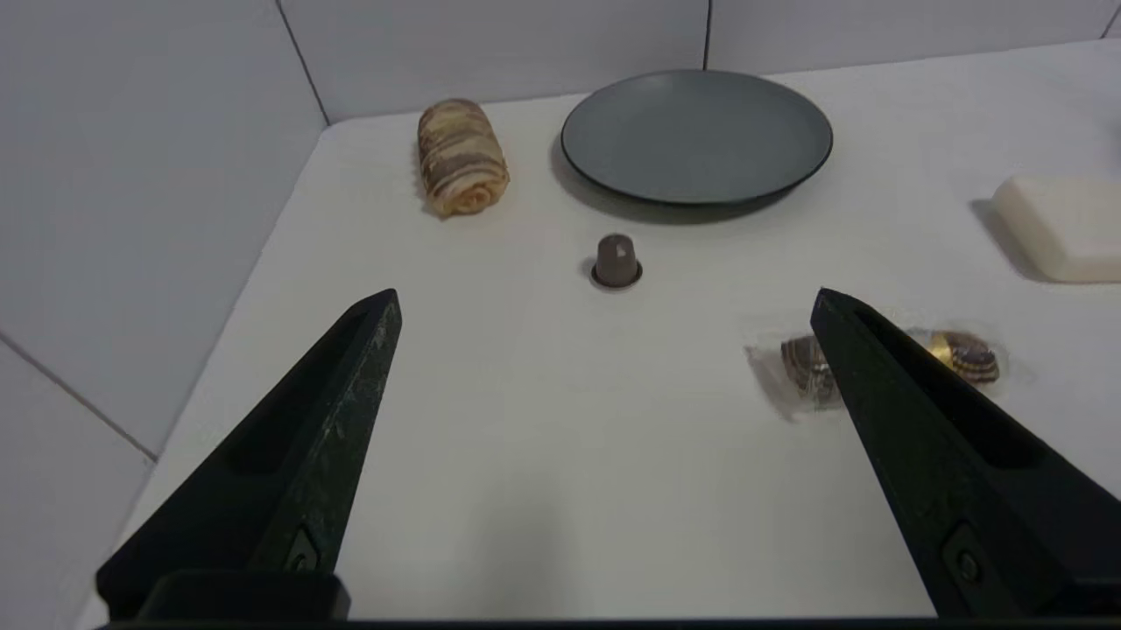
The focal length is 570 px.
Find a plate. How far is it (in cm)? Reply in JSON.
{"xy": [683, 136], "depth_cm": 49.7}
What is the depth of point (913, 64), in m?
0.553
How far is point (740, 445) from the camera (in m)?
0.298
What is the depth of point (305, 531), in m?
0.074
